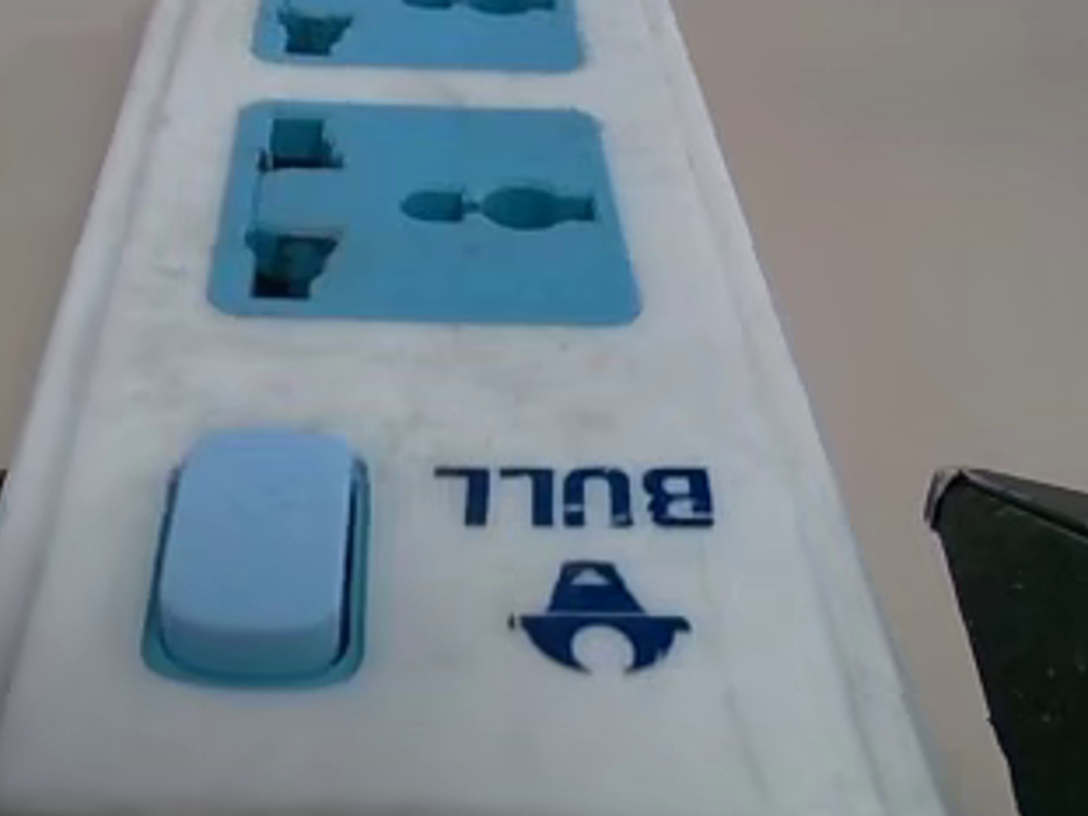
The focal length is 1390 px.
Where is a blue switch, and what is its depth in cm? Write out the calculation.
Position in the image: (257, 586)
Endpoints: (158, 551), (358, 561)
Apparent size = √((358 − 158)² + (561 − 551)²) = 200 px
Physical size ≈ 1.2 cm
Depth = focal length × physical size / apparent size = 1390 × 1.2 / 200 = 8.3 cm
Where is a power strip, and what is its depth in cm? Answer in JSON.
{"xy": [428, 719], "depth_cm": 7.4}
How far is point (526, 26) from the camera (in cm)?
13.8
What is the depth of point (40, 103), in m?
0.20
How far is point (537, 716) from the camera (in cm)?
7.5
